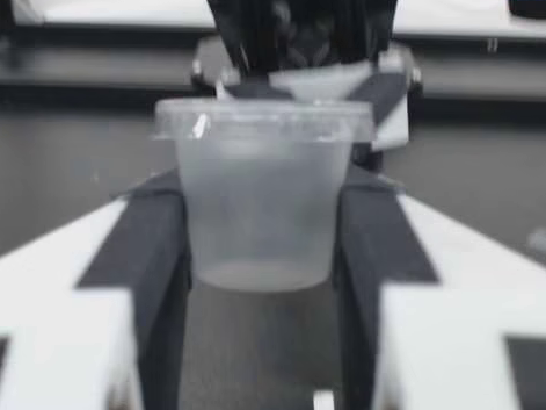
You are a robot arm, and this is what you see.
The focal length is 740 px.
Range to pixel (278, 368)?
0.36 m
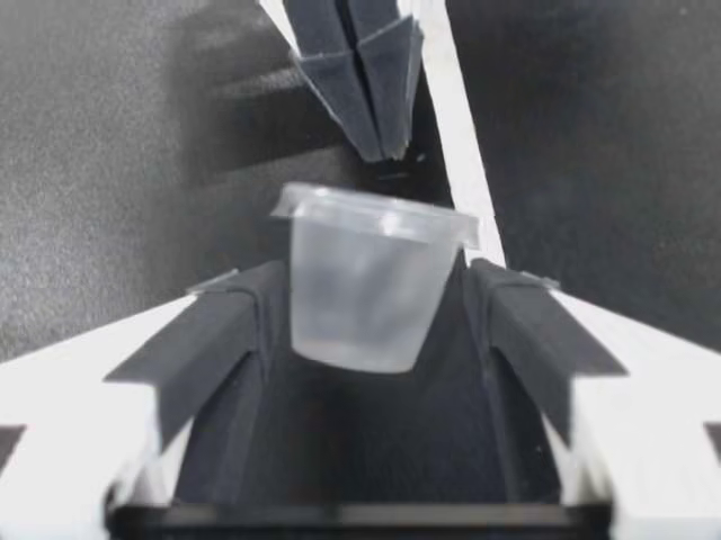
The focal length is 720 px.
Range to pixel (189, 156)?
0.20 m
